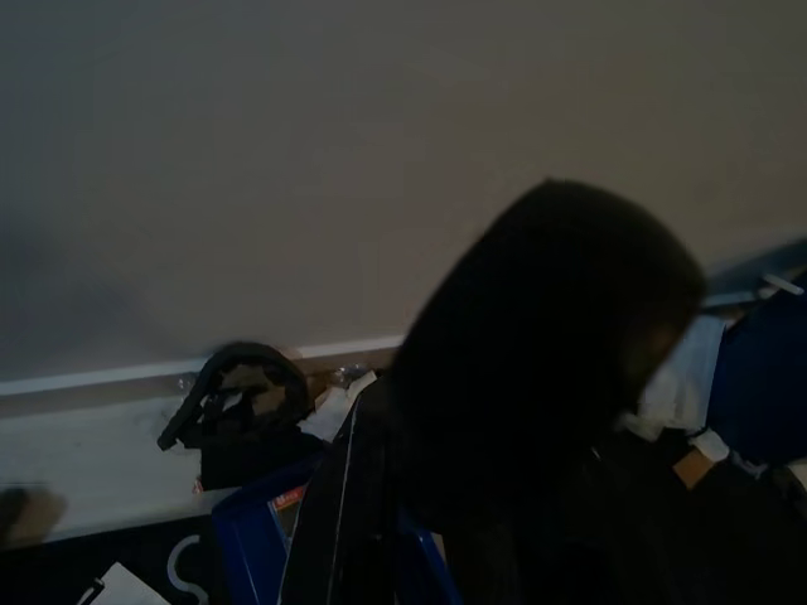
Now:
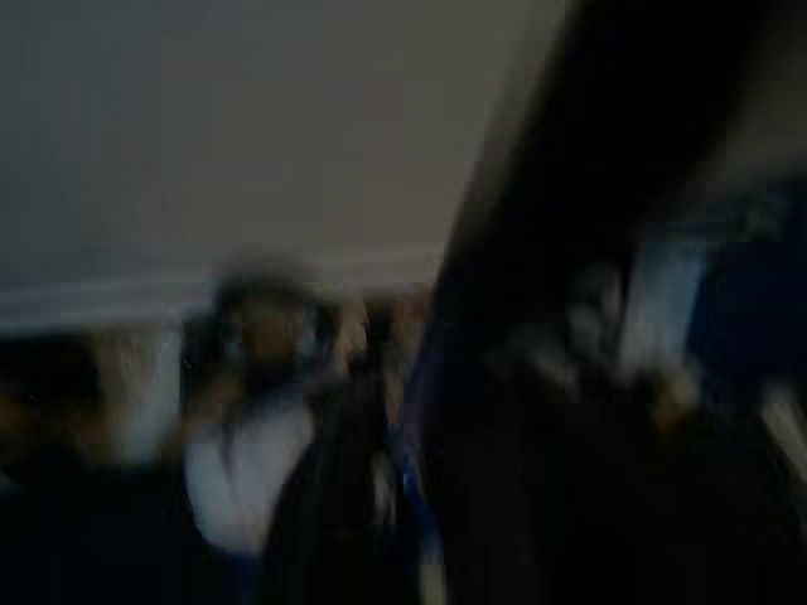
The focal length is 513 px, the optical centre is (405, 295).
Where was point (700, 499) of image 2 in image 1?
on the gripper
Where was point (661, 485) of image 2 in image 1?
on the gripper
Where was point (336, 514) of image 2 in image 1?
on the gripper
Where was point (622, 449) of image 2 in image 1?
on the gripper
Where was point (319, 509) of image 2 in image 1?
on the gripper
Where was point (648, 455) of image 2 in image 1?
on the gripper
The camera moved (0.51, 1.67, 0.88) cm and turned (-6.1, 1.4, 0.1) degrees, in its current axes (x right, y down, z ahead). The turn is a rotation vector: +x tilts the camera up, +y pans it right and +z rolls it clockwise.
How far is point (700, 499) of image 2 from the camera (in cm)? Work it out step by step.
Same point in image 1: it moves with the camera, so can't triangulate
Estimated depth ≈ 6.2 cm
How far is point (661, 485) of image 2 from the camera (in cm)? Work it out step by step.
Same point in image 1: it moves with the camera, so can't triangulate
Estimated depth ≈ 6.2 cm
